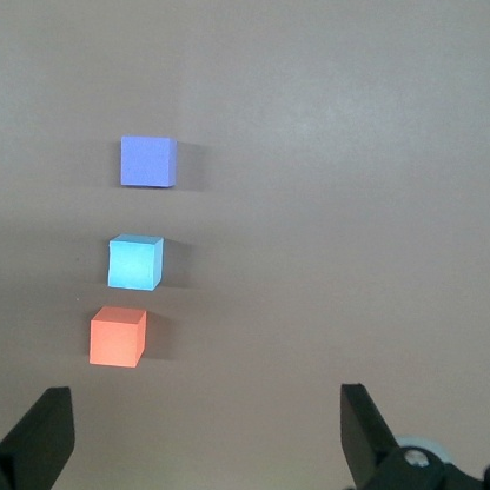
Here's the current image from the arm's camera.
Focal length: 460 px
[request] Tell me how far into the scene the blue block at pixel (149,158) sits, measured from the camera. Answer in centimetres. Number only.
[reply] 56.1
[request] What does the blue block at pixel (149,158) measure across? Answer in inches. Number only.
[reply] 2.6
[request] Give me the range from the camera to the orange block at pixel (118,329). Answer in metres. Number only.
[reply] 0.593
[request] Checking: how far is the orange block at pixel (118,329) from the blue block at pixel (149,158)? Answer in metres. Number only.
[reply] 0.225
